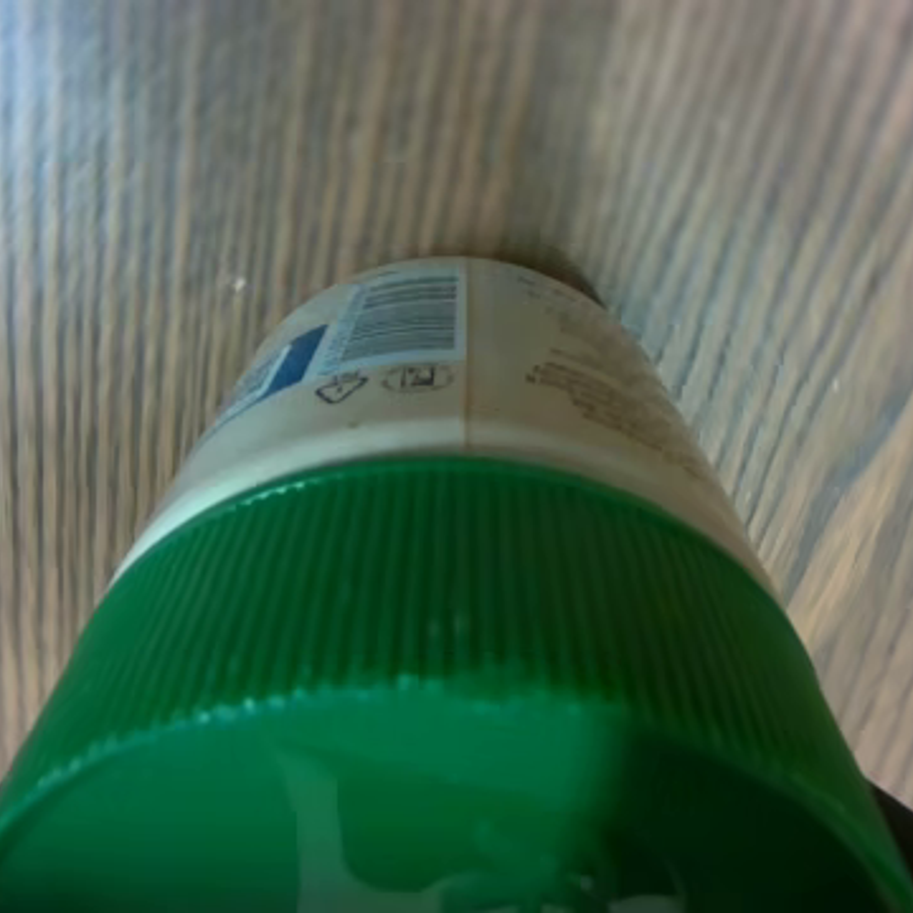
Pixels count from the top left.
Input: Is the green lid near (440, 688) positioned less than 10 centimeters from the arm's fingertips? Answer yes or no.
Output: yes
